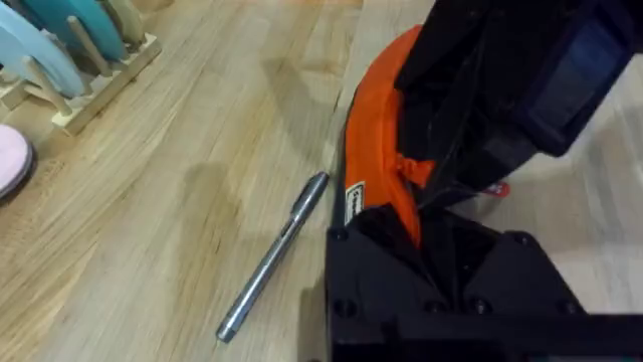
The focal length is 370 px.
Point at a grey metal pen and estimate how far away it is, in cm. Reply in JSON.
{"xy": [315, 186], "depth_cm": 28.7}
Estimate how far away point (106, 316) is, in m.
0.237
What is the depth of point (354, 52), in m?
0.389
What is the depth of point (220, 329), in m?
0.228
